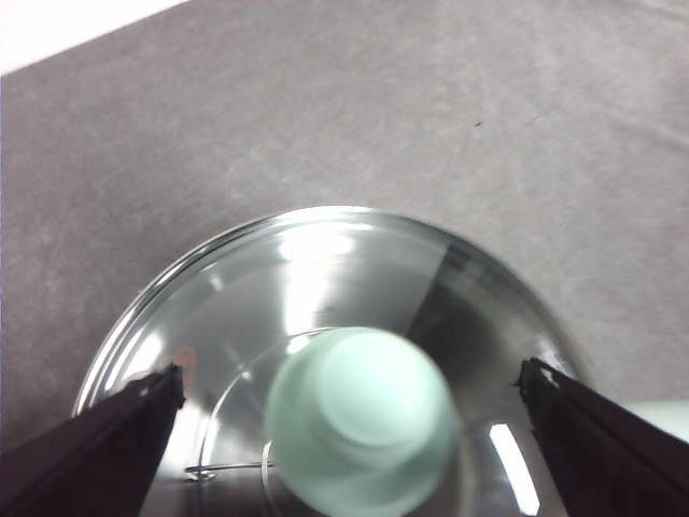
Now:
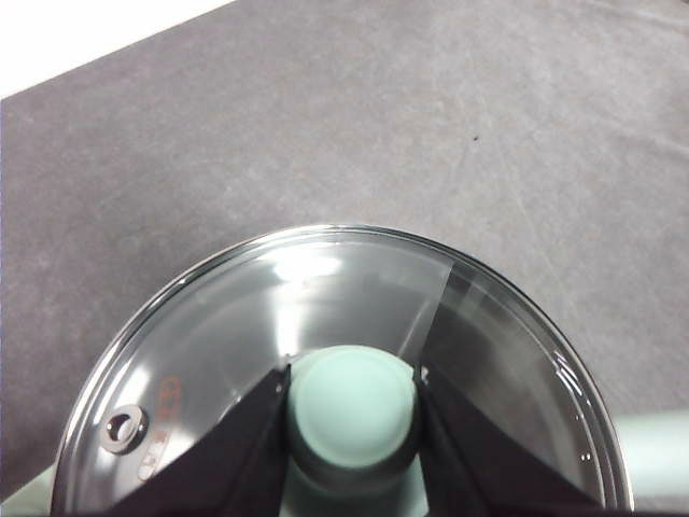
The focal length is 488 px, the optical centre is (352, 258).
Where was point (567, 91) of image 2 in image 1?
[571, 78]
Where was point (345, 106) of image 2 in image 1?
[348, 88]
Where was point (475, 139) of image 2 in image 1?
[477, 125]
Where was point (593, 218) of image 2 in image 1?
[593, 205]
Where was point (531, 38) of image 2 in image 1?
[536, 24]
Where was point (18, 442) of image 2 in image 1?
[21, 412]
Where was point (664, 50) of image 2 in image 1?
[669, 40]
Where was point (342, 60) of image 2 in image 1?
[347, 43]
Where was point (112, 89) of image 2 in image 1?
[115, 67]
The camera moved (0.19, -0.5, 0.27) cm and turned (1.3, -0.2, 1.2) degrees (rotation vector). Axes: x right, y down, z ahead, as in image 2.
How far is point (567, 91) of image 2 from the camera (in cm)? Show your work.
In image 1: (571, 78)
Lens distortion: small
Corrected for the turn = (571, 78) rotated by (-1.3, 0.2, -1.2) degrees = (568, 86)
Parallax in y = 86 - 91 = -5 px, too small to triangulate
Estimated depth: about 46.8 cm
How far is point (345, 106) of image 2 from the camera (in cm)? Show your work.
In image 1: (348, 88)
Lens distortion: small
Corrected for the turn = (348, 88) rotated by (-1.3, 0.2, -1.2) degrees = (346, 100)
Parallax in y = 100 - 106 = -6 px, too small to triangulate
Estimated depth: about 43.1 cm
